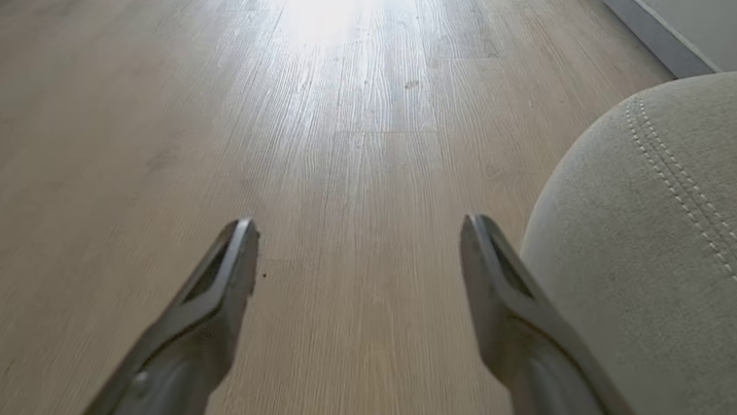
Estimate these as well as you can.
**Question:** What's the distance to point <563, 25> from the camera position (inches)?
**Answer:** About 47.2 in.

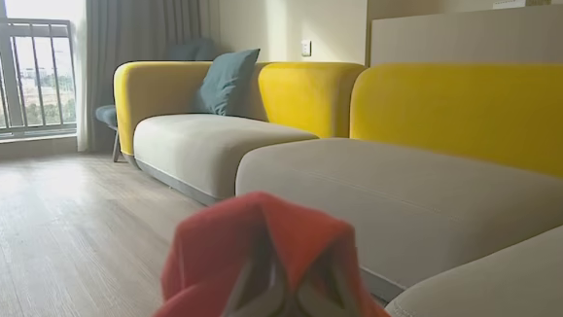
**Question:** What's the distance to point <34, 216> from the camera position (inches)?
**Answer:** About 84.1 in.

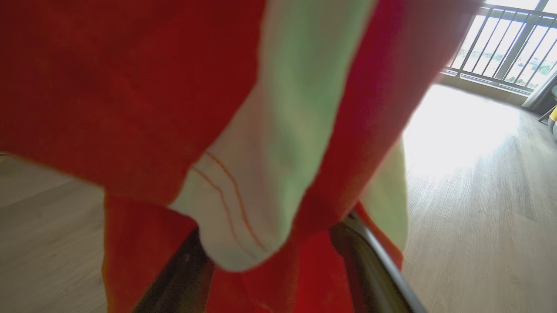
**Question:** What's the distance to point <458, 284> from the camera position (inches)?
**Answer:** About 24.5 in.

